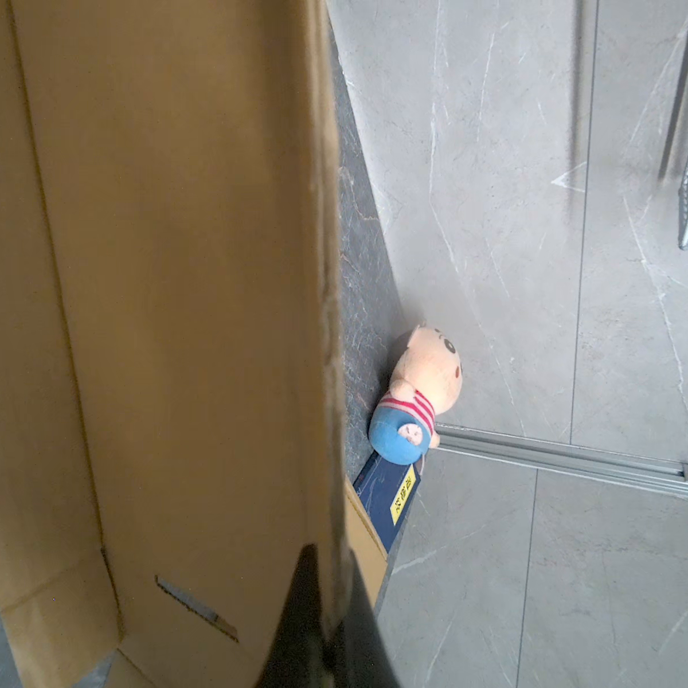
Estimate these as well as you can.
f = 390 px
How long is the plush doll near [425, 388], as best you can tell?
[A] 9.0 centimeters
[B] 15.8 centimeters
[B] 15.8 centimeters
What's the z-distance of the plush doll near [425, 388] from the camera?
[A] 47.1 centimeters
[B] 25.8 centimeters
[A] 47.1 centimeters
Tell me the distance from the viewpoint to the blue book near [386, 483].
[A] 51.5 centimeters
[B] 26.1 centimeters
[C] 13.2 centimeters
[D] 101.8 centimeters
[A] 51.5 centimeters
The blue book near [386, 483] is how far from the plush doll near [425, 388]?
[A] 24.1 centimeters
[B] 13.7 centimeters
[B] 13.7 centimeters
